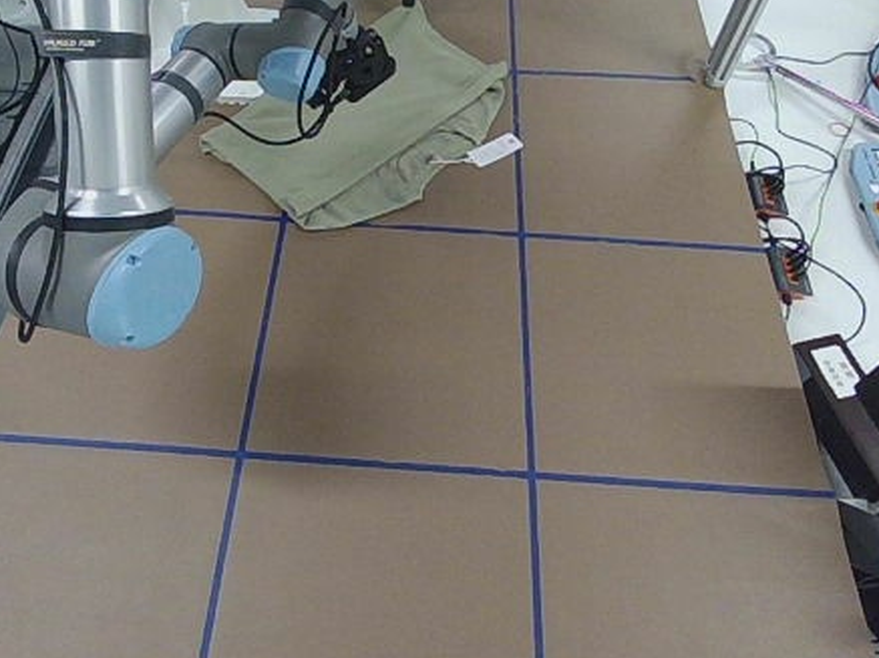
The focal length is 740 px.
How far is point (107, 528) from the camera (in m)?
0.967
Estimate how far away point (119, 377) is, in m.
1.087
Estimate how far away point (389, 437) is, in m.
1.035
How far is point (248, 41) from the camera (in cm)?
93.6
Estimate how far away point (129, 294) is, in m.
0.645
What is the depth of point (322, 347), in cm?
111.6
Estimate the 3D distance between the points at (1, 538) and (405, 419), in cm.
54.9
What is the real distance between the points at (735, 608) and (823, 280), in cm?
64.8
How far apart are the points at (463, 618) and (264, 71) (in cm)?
71.1
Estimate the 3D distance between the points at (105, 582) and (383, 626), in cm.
35.0
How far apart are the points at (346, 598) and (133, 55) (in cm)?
68.2
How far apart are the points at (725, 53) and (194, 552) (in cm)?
121.4
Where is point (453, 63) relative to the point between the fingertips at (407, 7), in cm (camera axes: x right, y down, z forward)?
9.0, 12.6, -4.3
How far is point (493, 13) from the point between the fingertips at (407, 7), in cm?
19.2
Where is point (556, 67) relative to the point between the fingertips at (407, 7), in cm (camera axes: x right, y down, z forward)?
29.4, 13.4, -4.3
